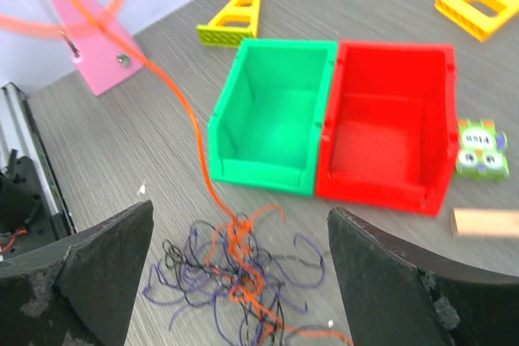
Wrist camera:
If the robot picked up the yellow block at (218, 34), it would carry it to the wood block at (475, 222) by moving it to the right in the frame.
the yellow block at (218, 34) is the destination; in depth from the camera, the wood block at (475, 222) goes farther
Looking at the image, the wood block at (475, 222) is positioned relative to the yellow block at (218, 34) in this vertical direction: down.
